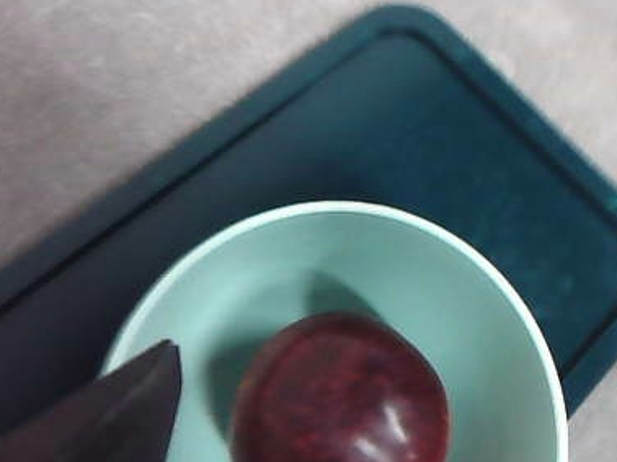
Is the plum at pixel (340, 425) left or right of the robot hand?
Answer:
The answer is left.
how much further forward from the jaw tips to the plum at pixel (340, 425)
Answer:
5.5 cm or so.
In the tool frame, what's the up-or-down component of the offset to the plum at pixel (340, 425) from the tool axis?
Answer:
Should be 5.8 cm down.
